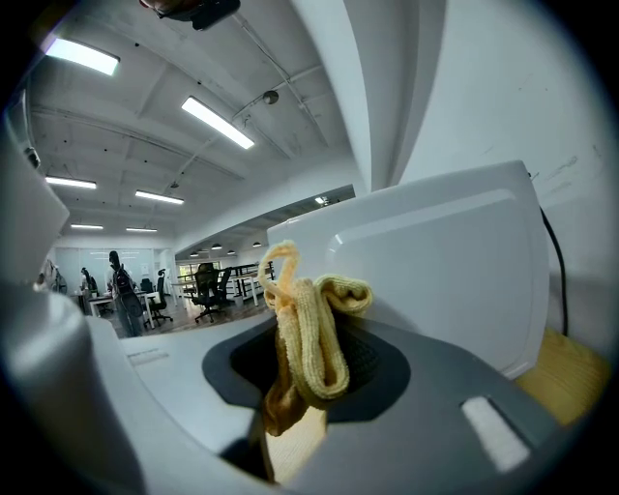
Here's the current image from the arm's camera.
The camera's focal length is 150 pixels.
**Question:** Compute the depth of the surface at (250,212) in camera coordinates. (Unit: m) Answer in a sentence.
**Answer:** In camera coordinates, the surface at (250,212) has a depth of 3.50m.

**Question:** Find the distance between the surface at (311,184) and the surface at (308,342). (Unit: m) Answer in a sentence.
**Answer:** The distance from the surface at (311,184) to the surface at (308,342) is 3.07m.

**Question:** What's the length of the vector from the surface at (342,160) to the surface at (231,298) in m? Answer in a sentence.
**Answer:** Between the surface at (342,160) and the surface at (231,298), the distance is 4.23m.

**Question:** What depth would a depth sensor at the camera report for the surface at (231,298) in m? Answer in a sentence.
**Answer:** Seen from the camera, the surface at (231,298) lies at a depth of 3.50m.

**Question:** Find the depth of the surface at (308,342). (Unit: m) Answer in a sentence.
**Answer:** Along the camera's viewing axis, the surface at (308,342) is 0.06m out.

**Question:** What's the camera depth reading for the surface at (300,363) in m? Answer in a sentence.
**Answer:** The distance between the lens and the surface at (300,363) is 0.06m.

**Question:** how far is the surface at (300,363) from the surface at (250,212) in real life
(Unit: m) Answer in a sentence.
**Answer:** In the real scene, the surface at (250,212) and the surface at (300,363) are separated by 3.83m, point to point.

